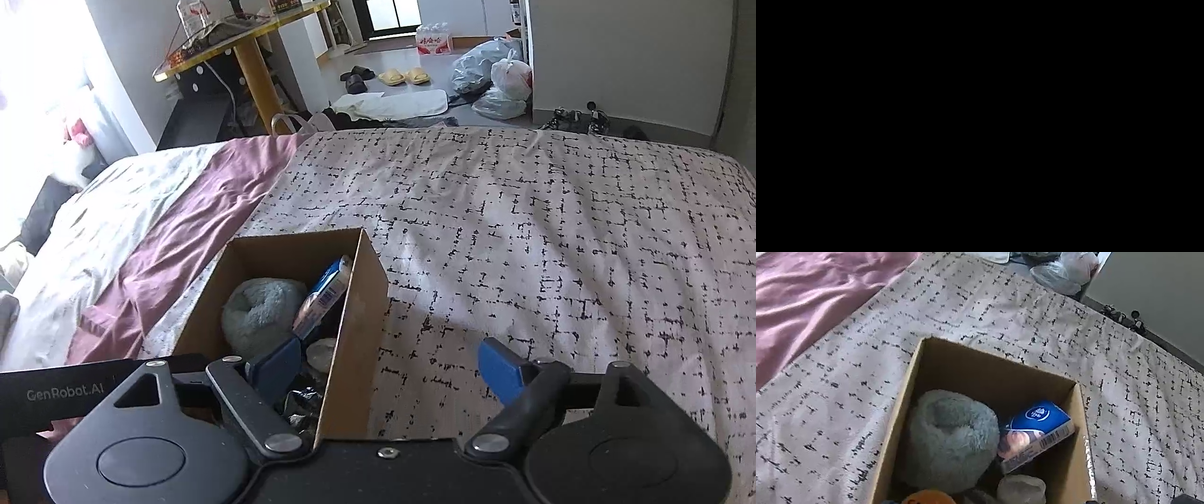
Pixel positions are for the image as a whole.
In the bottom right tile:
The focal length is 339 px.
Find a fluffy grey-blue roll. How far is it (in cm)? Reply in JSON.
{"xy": [951, 435], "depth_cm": 25.3}
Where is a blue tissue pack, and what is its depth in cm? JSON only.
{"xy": [1035, 429], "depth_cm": 28.0}
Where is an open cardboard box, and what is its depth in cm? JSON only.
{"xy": [1069, 485], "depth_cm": 26.9}
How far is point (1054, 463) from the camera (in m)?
0.303
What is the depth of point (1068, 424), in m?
0.277
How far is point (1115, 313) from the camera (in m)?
1.375
